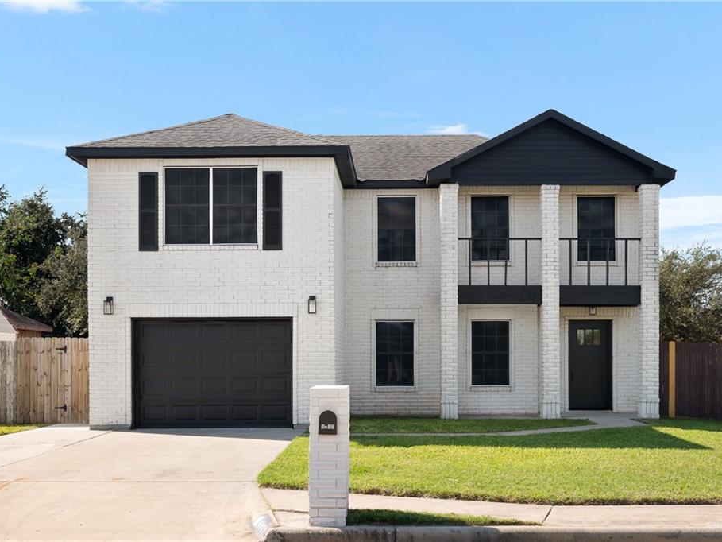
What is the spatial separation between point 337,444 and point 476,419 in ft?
32.1

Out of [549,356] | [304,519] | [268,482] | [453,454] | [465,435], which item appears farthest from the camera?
[549,356]

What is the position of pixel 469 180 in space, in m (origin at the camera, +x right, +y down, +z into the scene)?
(2.44, -2.03, 17.29)

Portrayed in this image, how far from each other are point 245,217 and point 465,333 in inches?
239

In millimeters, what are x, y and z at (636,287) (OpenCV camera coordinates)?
(6338, 374, 17563)

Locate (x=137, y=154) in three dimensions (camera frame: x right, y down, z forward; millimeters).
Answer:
(-4511, -2344, 15538)

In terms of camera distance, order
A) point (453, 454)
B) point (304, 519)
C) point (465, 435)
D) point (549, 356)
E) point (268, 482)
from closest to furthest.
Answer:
point (304, 519) → point (268, 482) → point (453, 454) → point (465, 435) → point (549, 356)

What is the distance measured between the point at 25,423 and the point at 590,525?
13.6 meters

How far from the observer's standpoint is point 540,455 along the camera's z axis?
37.9ft

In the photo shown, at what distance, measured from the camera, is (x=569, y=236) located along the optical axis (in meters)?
18.4

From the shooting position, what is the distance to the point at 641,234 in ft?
57.6

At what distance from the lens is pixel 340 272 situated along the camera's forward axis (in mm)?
17540

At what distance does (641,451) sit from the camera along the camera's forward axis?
12.1 metres

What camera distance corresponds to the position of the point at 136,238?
1574cm

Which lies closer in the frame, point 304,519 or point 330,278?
point 304,519

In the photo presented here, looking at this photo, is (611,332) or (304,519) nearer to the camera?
(304,519)

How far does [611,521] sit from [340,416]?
2.95 metres

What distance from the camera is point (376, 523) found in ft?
25.2

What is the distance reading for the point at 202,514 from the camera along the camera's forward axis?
8.37 meters

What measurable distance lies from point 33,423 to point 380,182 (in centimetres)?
952

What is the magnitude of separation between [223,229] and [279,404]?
12.4 feet

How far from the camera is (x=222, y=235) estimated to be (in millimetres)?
15724

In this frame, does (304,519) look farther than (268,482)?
No
